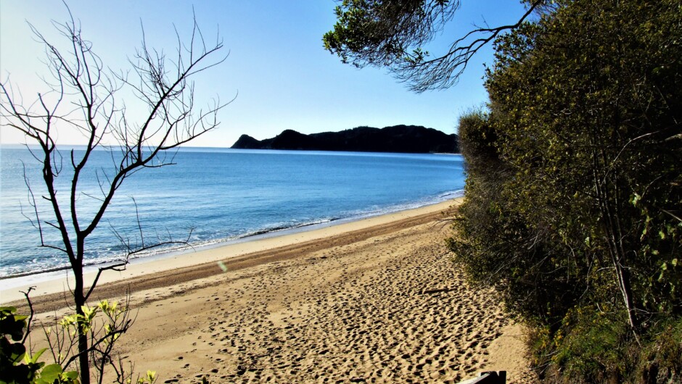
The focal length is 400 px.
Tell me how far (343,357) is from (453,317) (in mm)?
2589

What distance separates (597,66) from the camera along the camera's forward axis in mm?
3637

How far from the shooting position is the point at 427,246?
15953mm

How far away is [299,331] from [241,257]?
9.05 meters

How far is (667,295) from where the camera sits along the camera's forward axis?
148 inches

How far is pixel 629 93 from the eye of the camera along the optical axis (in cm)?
360

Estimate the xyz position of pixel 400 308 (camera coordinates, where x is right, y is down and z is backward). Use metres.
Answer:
(1.38, 2.69, -9.34)

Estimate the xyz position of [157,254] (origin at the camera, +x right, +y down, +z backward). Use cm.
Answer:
(-837, 287, -1847)

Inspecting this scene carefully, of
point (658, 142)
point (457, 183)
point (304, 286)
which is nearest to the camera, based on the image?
point (658, 142)

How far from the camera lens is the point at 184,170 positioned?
7825 cm

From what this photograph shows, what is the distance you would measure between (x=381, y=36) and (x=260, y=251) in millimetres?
13754

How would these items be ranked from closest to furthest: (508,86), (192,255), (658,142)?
1. (658,142)
2. (508,86)
3. (192,255)

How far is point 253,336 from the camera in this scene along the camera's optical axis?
27.9ft

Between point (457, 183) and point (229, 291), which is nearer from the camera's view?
point (229, 291)

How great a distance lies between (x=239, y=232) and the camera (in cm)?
2397

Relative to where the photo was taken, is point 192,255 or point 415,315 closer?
point 415,315

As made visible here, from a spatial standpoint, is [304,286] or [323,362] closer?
[323,362]

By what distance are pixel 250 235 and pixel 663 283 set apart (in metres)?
21.0

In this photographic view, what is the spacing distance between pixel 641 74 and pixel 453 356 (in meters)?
4.99

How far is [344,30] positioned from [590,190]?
14.1 ft

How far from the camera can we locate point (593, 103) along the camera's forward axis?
3.63 metres

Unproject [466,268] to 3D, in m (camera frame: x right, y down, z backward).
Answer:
(2.29, 1.40, -7.39)

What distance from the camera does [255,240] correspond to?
70.0 ft
